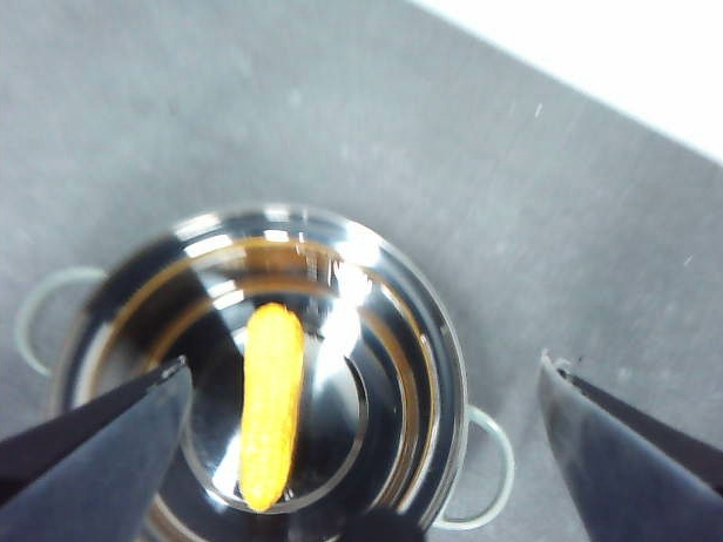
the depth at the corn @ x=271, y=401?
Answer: 35.3 cm
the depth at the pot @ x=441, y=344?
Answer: 33.6 cm
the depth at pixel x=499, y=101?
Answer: 56.9 cm
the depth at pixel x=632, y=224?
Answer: 52.3 cm
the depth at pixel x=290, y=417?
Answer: 36.0 cm
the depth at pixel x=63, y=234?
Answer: 47.3 cm
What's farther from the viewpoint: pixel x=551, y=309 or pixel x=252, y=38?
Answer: pixel x=252, y=38
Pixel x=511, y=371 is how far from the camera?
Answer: 45.7 cm
